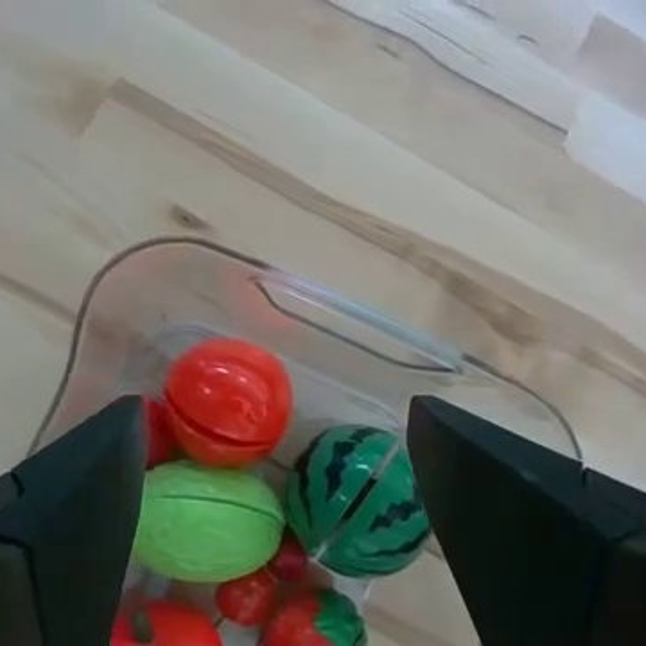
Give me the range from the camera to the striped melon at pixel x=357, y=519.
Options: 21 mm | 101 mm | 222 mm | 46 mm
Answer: 222 mm
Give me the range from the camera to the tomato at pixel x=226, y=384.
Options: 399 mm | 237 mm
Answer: 237 mm
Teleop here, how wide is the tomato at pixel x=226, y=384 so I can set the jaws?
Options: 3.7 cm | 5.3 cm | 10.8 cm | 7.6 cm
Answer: 5.3 cm
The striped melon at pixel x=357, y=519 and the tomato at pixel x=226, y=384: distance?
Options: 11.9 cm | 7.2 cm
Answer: 7.2 cm
